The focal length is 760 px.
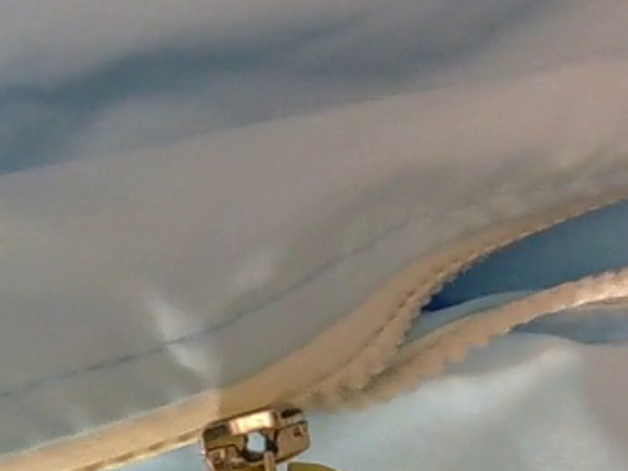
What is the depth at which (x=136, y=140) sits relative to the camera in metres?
0.131

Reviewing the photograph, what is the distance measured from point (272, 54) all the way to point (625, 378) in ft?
0.299

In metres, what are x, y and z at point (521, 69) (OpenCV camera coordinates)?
(0.038, -0.030, 0.138)

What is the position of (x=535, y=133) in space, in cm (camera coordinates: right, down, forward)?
(3.9, -1.8, 13.5)

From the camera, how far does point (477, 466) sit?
5.72 inches

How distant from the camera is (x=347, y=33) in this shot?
5.28 inches

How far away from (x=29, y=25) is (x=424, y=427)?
10.2 cm

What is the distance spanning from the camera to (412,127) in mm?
132

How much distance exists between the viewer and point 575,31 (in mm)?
140

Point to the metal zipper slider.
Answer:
[255, 437]

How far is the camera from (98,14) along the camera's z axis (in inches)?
5.12

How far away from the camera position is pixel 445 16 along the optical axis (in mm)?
135

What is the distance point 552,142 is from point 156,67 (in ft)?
0.235

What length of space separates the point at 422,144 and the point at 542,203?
26 millimetres

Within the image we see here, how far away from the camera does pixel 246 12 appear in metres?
0.131
